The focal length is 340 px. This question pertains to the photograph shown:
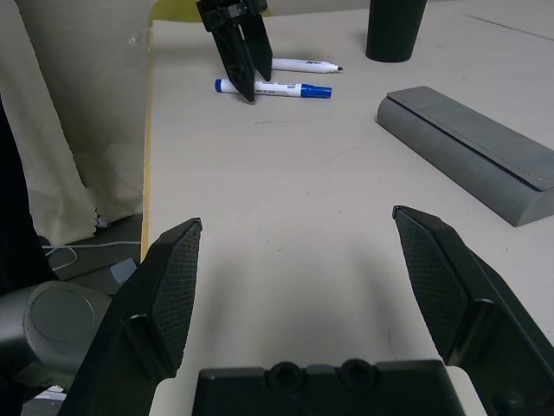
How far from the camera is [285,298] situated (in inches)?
6.79

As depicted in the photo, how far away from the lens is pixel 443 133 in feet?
0.809

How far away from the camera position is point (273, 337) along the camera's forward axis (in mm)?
156

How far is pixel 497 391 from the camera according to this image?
0.252ft

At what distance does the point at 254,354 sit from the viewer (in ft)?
0.492

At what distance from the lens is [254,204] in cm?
22.8

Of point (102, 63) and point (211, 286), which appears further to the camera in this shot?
point (102, 63)

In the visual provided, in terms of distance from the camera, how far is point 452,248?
94 mm

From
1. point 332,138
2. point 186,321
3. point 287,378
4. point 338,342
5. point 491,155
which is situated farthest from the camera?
point 332,138

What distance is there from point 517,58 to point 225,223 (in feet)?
1.544

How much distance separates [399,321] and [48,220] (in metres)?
1.243

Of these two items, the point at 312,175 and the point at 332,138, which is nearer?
the point at 312,175

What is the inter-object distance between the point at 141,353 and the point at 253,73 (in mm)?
300

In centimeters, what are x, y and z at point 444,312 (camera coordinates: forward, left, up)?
(9.0, -4.6, -2.8)

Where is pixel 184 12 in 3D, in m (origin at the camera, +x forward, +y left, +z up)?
(0.905, 0.238, 0.525)

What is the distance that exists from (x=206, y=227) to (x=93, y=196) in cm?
111.1

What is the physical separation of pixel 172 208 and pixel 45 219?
1.114 meters

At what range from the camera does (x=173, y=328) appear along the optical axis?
0.093 m

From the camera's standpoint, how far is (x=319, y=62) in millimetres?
411

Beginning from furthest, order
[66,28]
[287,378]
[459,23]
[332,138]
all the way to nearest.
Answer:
[66,28] → [459,23] → [332,138] → [287,378]

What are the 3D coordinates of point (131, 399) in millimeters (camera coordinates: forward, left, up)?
(76, 32, -44)

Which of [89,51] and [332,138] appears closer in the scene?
[332,138]

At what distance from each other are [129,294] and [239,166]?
186 millimetres
